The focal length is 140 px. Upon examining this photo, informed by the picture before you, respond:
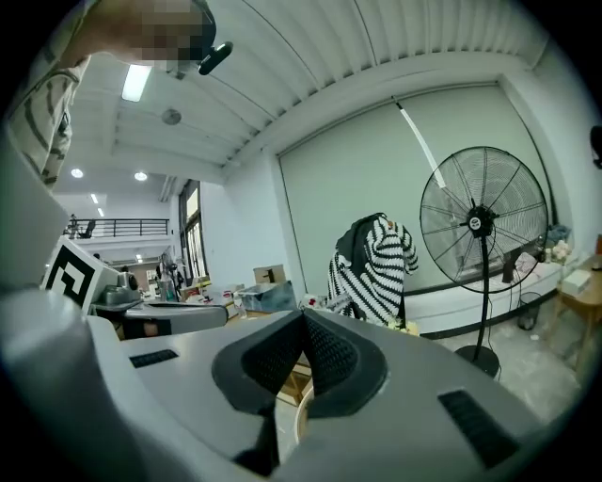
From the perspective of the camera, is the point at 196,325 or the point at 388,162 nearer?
the point at 196,325

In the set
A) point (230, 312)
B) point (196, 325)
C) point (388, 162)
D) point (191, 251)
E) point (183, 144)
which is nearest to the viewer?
point (196, 325)

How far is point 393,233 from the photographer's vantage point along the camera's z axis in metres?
0.75

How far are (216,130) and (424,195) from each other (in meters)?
2.35

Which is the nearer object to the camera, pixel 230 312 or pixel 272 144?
pixel 230 312

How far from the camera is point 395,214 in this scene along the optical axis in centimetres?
119.6

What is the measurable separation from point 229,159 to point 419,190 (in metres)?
2.69

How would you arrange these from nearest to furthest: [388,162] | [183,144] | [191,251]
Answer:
1. [388,162]
2. [183,144]
3. [191,251]

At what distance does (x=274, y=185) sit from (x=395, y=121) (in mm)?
1598

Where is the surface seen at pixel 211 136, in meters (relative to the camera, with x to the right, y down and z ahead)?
(-1.230, -1.414, 1.478)

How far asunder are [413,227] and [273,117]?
2087 millimetres

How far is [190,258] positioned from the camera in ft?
13.39

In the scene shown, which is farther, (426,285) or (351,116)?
(351,116)

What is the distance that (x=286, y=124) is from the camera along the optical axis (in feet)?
4.79

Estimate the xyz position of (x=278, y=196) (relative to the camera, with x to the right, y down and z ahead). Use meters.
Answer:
(-0.289, -0.554, 1.737)

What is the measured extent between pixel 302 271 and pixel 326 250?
42.4 centimetres

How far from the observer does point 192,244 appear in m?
3.94

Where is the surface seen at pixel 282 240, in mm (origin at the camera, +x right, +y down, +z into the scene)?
(-225, 5, 1652)

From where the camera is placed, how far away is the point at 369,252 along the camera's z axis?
0.77 meters

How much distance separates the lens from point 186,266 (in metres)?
4.32

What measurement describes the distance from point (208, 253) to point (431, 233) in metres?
3.49

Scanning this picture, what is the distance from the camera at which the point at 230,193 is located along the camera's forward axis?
7.241ft

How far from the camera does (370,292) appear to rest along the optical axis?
783 millimetres
